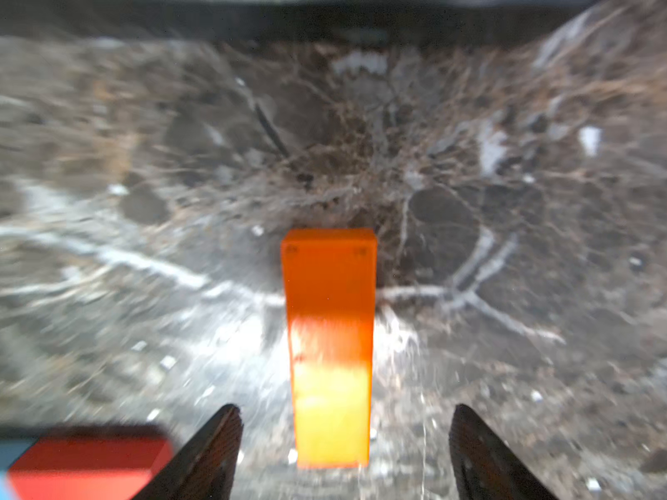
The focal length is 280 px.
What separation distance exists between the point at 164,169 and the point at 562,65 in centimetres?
12.4

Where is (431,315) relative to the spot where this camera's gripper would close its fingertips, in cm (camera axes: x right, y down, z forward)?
(3.4, -2.9, 1.2)

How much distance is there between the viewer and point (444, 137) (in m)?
0.087

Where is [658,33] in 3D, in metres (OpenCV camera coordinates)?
(0.091, -0.057, 0.077)

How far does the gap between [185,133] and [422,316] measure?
100 millimetres

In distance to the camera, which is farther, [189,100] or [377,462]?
[377,462]

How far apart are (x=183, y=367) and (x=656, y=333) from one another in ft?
0.626

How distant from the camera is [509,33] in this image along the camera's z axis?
78mm

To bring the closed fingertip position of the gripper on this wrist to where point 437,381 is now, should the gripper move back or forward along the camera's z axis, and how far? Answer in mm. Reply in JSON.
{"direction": "forward", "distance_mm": 22}

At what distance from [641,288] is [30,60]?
212 millimetres

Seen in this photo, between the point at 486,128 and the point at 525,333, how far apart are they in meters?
0.075

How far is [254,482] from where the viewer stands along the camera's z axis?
0.137 metres

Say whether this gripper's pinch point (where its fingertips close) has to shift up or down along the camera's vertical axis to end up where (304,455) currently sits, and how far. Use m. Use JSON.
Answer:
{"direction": "down", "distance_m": 0.023}

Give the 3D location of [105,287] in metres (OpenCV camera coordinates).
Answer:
(-0.084, 0.013, 0.106)

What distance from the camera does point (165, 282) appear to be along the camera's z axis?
105 mm

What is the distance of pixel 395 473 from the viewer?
0.133 meters

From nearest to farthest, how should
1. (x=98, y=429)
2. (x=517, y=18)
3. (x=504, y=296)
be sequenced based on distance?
(x=517, y=18) < (x=504, y=296) < (x=98, y=429)

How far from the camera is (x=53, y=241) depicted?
0.331 ft

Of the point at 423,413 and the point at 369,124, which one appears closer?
the point at 369,124

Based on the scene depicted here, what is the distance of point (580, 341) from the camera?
0.355 feet

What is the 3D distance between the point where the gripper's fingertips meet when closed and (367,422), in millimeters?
17

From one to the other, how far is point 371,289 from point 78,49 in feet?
0.347

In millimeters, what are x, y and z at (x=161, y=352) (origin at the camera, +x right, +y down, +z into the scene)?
(-69, 38, 115)

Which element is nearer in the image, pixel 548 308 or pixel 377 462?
pixel 548 308

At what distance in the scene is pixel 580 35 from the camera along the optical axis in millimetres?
77

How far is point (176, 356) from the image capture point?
11.5 cm

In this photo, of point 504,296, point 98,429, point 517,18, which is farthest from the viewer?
point 98,429
